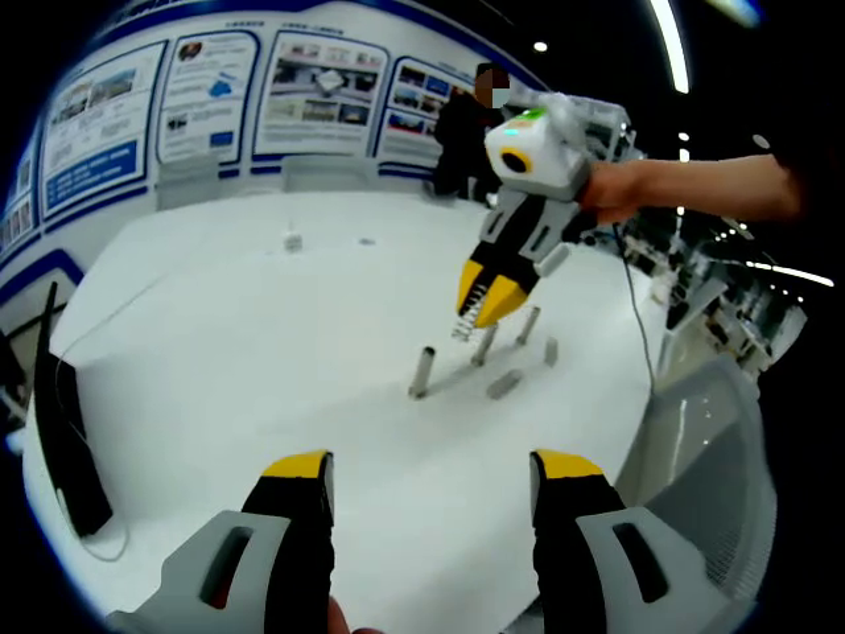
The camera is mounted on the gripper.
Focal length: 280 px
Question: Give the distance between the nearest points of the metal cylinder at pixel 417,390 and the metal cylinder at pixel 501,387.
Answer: ~71 mm

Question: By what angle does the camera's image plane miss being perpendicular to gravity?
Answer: ~57 degrees

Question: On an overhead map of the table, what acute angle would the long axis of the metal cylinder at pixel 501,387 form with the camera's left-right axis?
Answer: ~42 degrees

